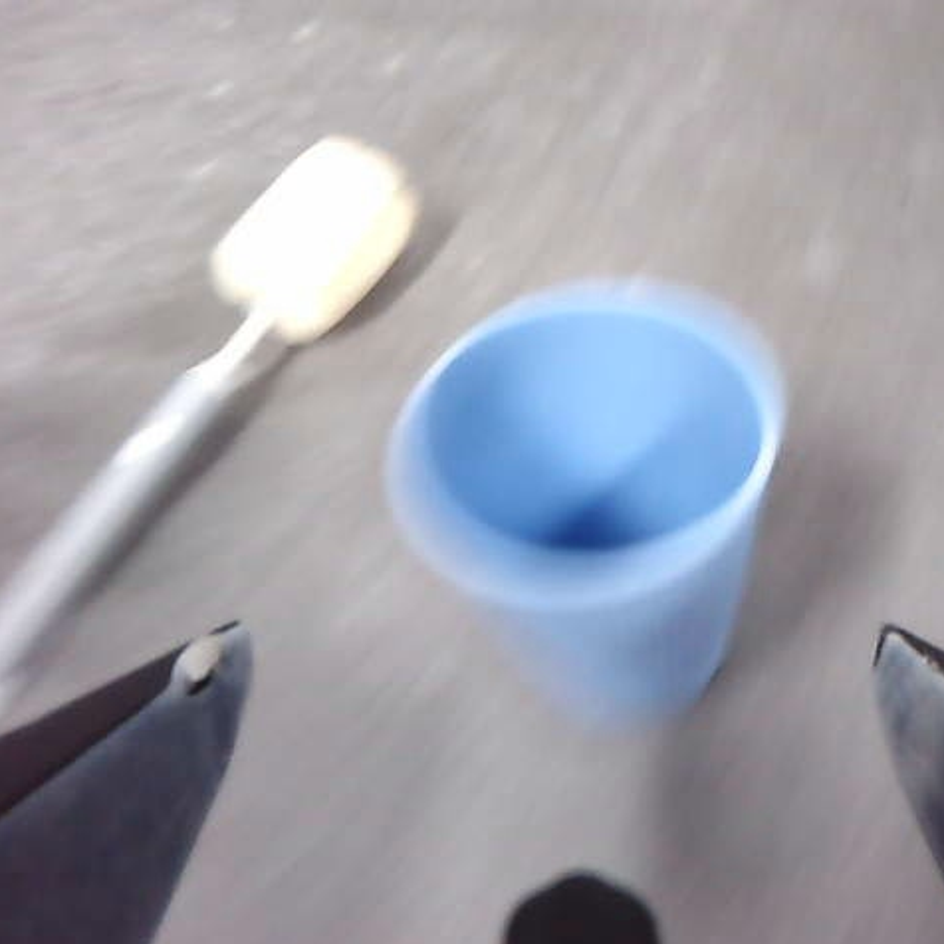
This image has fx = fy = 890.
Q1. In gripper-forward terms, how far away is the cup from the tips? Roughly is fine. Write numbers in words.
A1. Twelve centimetres

